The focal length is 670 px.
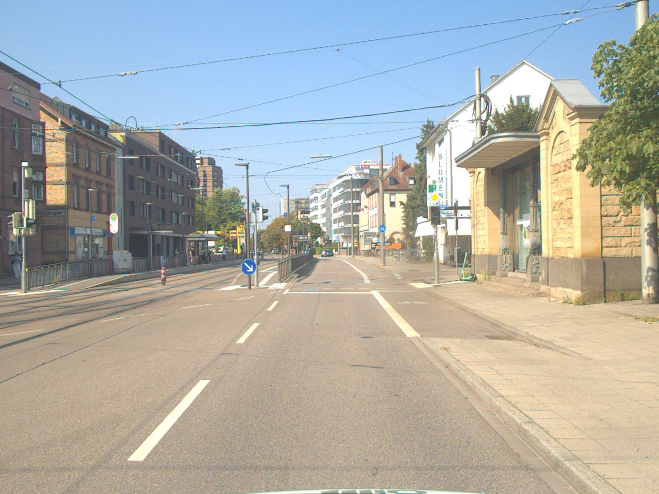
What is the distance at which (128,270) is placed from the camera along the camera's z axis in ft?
141

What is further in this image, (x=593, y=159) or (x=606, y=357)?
(x=593, y=159)

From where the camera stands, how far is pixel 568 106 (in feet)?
54.1

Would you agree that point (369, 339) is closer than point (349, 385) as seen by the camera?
No

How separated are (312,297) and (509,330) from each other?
1054cm

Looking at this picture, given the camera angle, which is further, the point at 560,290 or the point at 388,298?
the point at 388,298

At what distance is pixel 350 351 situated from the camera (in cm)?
1023

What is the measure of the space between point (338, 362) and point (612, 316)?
23.9 feet

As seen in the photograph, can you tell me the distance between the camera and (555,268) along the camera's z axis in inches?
699

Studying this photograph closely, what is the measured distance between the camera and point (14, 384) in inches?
315

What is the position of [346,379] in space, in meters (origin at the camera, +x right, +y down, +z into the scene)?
(0.20, 1.52, 8.00)

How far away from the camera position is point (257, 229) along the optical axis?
27.5 metres

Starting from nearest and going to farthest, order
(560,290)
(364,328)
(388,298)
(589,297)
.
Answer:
(364,328) < (589,297) < (560,290) < (388,298)

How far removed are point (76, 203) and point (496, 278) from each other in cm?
4791

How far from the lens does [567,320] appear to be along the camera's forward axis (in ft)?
43.7

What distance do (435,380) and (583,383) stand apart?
1.65 meters

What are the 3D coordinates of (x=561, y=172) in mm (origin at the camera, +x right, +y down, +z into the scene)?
(6057, -1863, 17295)

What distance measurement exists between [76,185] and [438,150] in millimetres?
33026

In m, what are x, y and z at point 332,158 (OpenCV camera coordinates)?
(0.26, -6.77, 53.43)

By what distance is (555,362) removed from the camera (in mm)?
8855

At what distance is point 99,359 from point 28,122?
155 feet

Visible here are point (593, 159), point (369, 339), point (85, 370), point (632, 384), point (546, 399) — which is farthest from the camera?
point (369, 339)

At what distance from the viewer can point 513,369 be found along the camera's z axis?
329 inches
